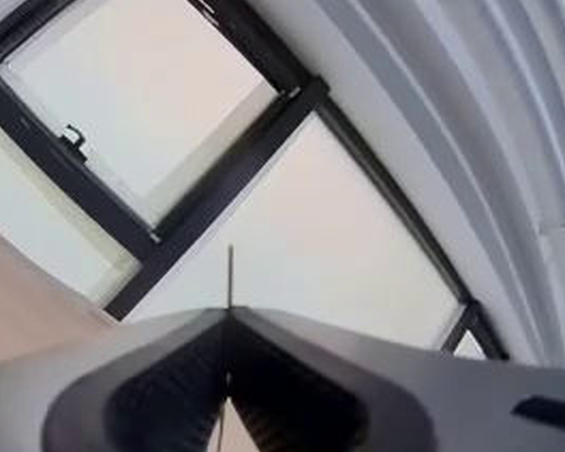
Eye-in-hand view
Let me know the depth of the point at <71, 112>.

Roughly 33.0 in.

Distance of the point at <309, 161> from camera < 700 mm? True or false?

False.

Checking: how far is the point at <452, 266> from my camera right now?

Roughly 70.0 in.

